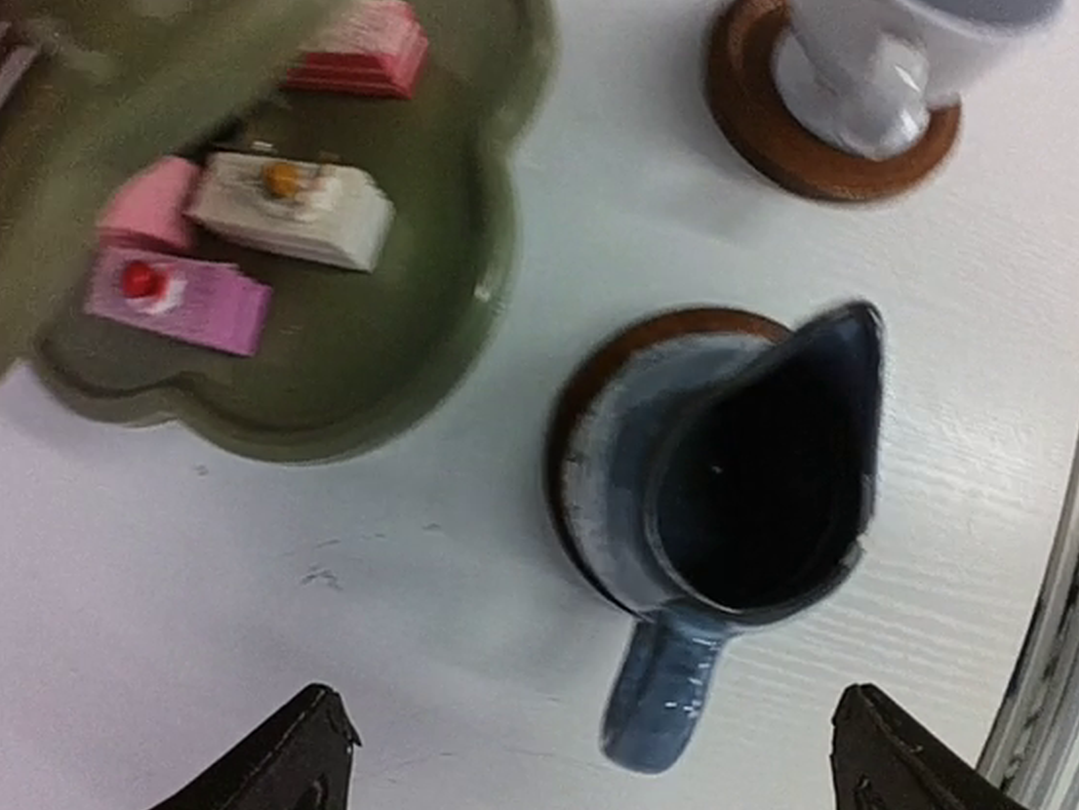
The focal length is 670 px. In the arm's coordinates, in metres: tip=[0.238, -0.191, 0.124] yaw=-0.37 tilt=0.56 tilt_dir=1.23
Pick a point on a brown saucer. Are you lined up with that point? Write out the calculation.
Brown saucer: pixel (756, 121)
Going straight down, the gripper lands at: (603, 586)
Gap right in the image ≈ 0.055 m
Gap up in the image ≈ 0.161 m
Image right, in the arm's axes = (cos(yaw), sin(yaw)) = (cos(-0.37), sin(-0.37)) = (0.932, -0.362)
Image up, in the arm's axes = (-sin(yaw), cos(yaw)) = (0.362, 0.932)
Move = gap right * image right + gap up * image up = 0.055 * (0.932, -0.362) + 0.161 * (0.362, 0.932) = (0.110, 0.130) m
New position = tip + move = (0.238, -0.191) + (0.110, 0.130) = (0.348, -0.061) m
Distance to move = sqrt(0.110^2 + 0.130^2) = 0.170 m
Lined up (within 0.02 m)? 0.170 >= 0.02, so no
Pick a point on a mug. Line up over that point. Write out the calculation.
Mug: pixel (902, 10)
Going straight down, the gripper lands at: (603, 586)
Gap right in the image ≈ 0.074 m
Gap up in the image ≈ 0.147 m
Image right, in the arm's axes = (cos(yaw), sin(yaw)) = (cos(-0.37), sin(-0.37)) = (0.932, -0.362)
Image up, in the arm's axes = (-sin(yaw), cos(yaw)) = (0.362, 0.932)
Move = gap right * image right + gap up * image up = 0.074 * (0.932, -0.362) + 0.147 * (0.362, 0.932) = (0.122, 0.110) m
New position = tip + move = (0.238, -0.191) + (0.122, 0.110) = (0.360, -0.081) m
Distance to move = sqrt(0.122^2 + 0.110^2) = 0.164 m
Lined up before the move (within 0.02 m)? 0.164 >= 0.02, so no
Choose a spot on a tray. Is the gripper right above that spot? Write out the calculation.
Tray: pixel (365, 352)
Going straight down, the gripper lands at: (603, 586)
Gap right in the image ≈ -0.082 m
Gap up in the image ≈ 0.079 m
Image right, in the arm's axes = (cos(yaw), sin(yaw)) = (cos(-0.37), sin(-0.37)) = (0.932, -0.362)
Image up, in the arm's axes = (-sin(yaw), cos(yaw)) = (0.362, 0.932)
Move = gap right * image right + gap up * image up = -0.082 * (0.932, -0.362) + 0.079 * (0.362, 0.932) = (-0.048, 0.103) m
New position = tip + move = (0.238, -0.191) + (-0.048, 0.103) = (0.190, -0.088) m
Distance to move = sqrt((-0.048)^2 + 0.103^2) = 0.114 m
Lined up (within 0.02 m)? 0.114 >= 0.02, so no
